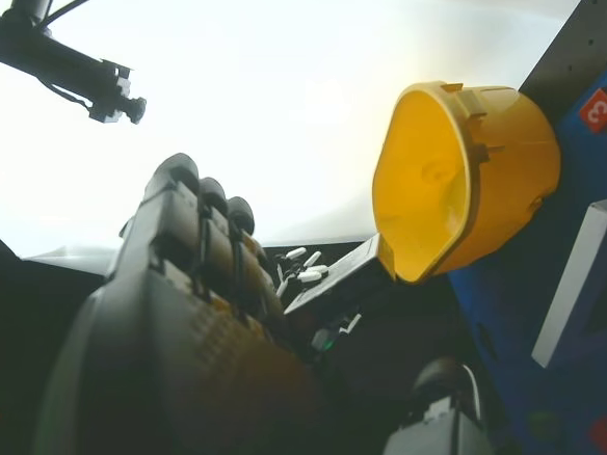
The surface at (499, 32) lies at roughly 16.8 in from the camera.
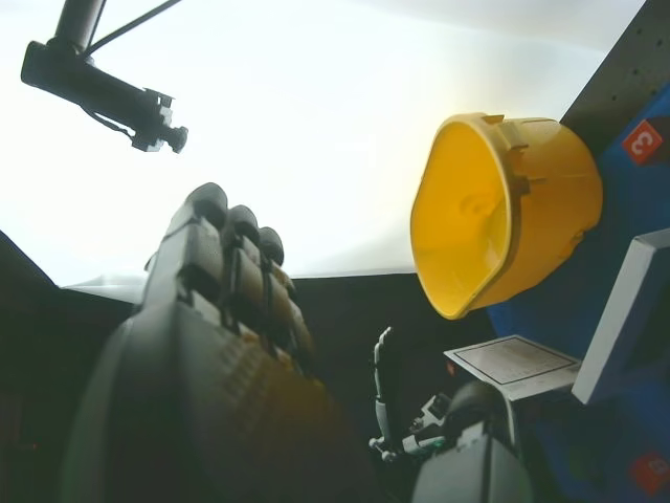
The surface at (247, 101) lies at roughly 17.2 in from the camera.
